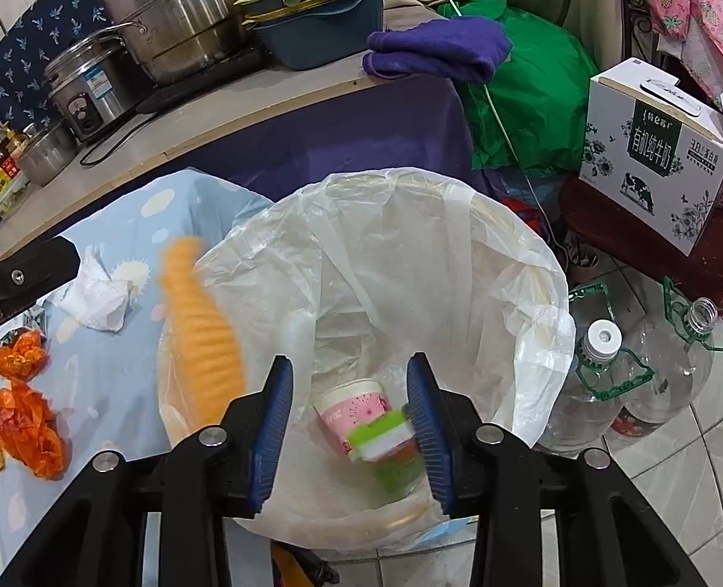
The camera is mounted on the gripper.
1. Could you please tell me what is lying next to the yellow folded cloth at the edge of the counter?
The folded cloth there is purple, not yellow.
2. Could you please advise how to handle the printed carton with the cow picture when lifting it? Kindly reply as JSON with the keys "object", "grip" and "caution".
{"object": "printed carton with a cow picture", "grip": "hold it by opposite sides and support the base", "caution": "keep it upright and avoid squeezing the cardboard"}
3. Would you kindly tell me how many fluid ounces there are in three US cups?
Three US cups equal 24 US fluid ounces.
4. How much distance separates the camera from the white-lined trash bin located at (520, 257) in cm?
19.3 cm
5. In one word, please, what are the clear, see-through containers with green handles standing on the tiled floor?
Bottles
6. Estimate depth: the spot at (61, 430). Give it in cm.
23.0 cm
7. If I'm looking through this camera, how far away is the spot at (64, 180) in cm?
58.5 cm
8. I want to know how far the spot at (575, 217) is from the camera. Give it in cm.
59.8 cm
